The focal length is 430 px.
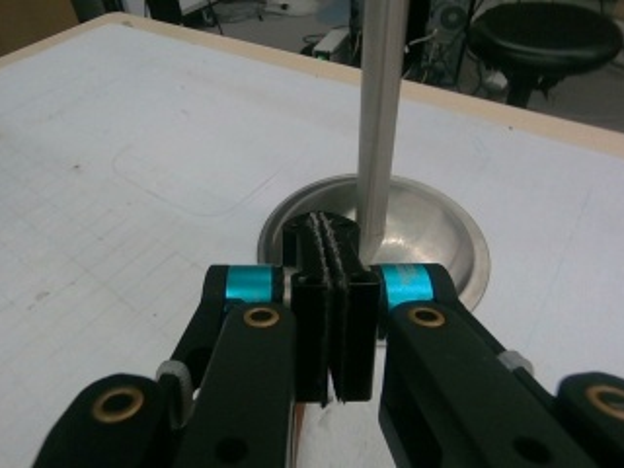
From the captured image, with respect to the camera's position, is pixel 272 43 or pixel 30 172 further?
pixel 272 43

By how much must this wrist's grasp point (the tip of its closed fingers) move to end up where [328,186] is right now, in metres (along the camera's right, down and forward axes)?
(0.014, -0.043, 0.214)

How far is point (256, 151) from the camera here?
370 millimetres

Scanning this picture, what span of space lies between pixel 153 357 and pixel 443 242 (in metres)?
0.19

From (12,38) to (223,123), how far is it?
70.87 inches

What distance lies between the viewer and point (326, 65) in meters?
0.48

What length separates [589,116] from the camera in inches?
60.16

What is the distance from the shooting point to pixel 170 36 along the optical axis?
1.896 ft

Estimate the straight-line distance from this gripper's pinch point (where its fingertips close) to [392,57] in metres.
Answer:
0.12

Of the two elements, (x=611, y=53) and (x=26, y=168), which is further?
(x=611, y=53)

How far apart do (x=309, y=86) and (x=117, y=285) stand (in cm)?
28.8

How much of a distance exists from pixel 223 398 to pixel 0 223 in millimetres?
358

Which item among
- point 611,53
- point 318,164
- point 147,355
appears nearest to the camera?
point 147,355

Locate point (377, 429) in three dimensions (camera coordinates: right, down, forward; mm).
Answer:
(31, 94, 205)

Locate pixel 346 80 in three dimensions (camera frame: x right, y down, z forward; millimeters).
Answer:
(35, -162, 453)

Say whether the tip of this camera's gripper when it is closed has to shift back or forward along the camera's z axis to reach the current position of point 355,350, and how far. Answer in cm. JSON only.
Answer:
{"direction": "back", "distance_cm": 3.6}

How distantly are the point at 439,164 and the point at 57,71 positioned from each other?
48.7 centimetres

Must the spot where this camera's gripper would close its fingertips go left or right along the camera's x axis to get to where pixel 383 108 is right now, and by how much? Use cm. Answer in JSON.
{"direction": "right", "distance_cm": 3.5}

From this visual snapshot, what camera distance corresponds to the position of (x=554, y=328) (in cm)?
24.3

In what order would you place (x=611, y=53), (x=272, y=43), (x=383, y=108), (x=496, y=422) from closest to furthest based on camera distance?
(x=496, y=422)
(x=383, y=108)
(x=611, y=53)
(x=272, y=43)

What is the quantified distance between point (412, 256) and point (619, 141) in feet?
0.72

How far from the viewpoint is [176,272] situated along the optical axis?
0.28 meters

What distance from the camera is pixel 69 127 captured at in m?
0.41

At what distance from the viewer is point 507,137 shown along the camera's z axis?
36.8cm

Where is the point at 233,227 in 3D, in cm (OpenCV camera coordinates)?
(-5.8, -0.5, 30.5)

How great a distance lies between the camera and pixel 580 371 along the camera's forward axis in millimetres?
226
